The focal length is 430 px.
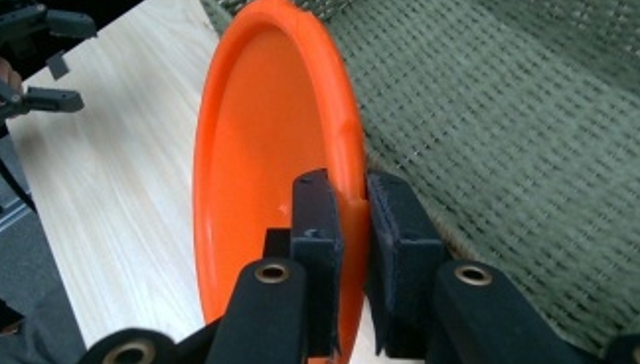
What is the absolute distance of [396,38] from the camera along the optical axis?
1.402 feet

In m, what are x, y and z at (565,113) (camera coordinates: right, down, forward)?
(0.200, -0.056, 0.354)

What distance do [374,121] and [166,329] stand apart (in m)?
0.251

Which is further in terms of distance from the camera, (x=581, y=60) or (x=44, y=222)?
(x=44, y=222)

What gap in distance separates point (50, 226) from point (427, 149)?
1.235 feet

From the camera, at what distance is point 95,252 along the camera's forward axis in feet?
1.304

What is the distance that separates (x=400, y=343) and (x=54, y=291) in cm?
58.0

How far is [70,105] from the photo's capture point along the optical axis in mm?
358

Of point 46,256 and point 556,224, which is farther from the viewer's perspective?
point 46,256

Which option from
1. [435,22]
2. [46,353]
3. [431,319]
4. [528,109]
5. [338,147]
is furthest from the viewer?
[46,353]

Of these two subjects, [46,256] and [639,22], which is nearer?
[639,22]

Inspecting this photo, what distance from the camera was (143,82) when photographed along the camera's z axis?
48.8 cm

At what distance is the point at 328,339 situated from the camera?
0.262ft

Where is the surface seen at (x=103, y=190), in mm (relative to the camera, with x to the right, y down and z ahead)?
(-222, 9, 429)

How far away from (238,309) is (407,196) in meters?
0.046

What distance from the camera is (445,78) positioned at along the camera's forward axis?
39.5 cm

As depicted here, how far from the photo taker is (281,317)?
61mm

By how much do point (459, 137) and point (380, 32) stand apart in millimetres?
145

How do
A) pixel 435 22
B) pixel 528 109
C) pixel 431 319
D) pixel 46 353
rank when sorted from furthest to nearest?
pixel 46 353
pixel 435 22
pixel 528 109
pixel 431 319

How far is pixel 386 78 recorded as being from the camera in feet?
1.340

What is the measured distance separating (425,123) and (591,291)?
175 millimetres

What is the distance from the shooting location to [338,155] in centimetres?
9.6

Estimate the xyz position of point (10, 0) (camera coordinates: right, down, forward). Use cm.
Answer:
(-28.1, -16.4, 37.2)
